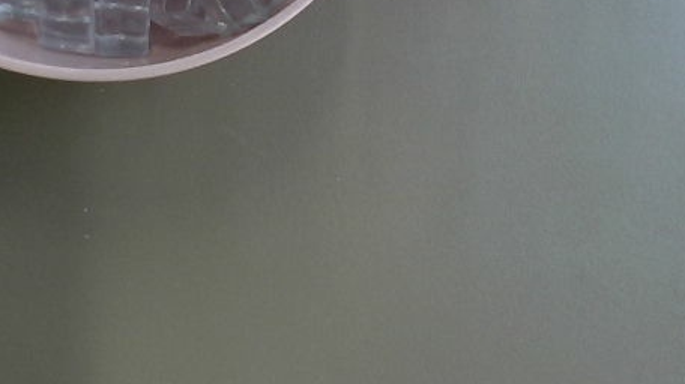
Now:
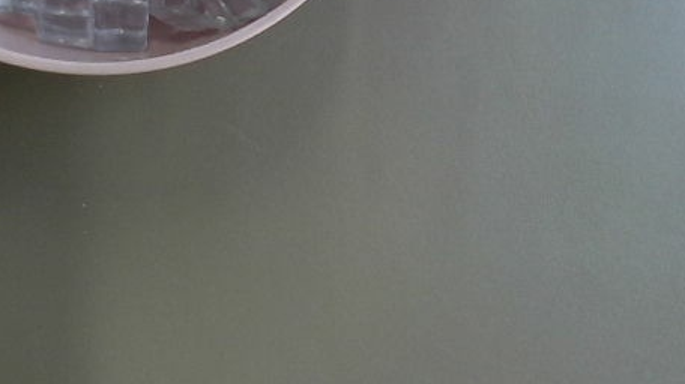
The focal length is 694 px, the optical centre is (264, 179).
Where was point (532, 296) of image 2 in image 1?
[533, 299]
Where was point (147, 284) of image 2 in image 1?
[149, 288]
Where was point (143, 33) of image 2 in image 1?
[144, 39]
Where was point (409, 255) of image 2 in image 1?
[410, 259]
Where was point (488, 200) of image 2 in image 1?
[489, 203]
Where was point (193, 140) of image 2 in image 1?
[194, 145]
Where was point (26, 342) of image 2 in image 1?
[28, 347]
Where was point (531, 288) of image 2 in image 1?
[531, 291]
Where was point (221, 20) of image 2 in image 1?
[222, 26]
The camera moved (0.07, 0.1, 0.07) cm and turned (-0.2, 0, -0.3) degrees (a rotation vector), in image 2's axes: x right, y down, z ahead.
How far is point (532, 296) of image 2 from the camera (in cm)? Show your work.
In image 1: (533, 299)
Lens distortion: small
Without the rotation = (533, 299) rotated by (0.2, 0, 0.3) degrees = (532, 298)
Disparity in y = 298 - 296 = 2 px, too small to triangulate
Depth ≈ 32.2 cm
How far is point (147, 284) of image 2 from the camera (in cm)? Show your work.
In image 1: (149, 288)
Lens distortion: small
Without the rotation = (149, 288) rotated by (0.2, 0, 0.3) degrees = (148, 285)
Disparity in x = 148 - 147 = 1 px, too small to triangulate
Depth ≈ 30.5 cm
